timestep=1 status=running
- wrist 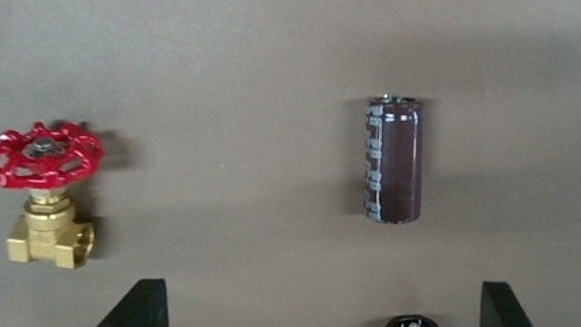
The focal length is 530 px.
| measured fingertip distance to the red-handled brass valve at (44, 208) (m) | 0.18 |
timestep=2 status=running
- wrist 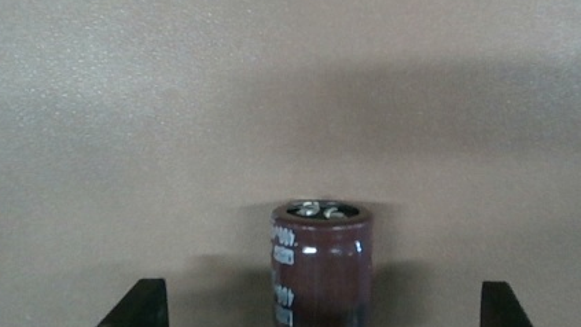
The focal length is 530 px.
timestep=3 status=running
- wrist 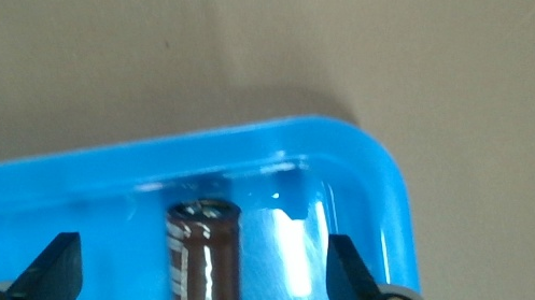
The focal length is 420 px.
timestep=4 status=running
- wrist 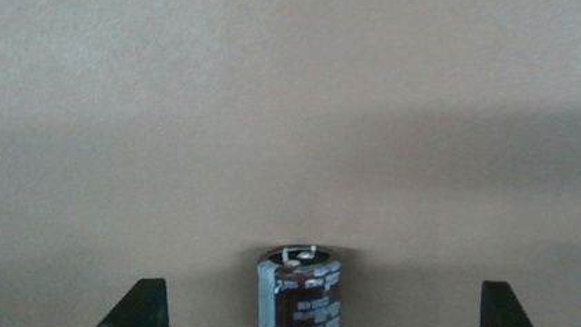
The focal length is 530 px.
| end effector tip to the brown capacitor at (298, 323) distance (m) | 0.02 |
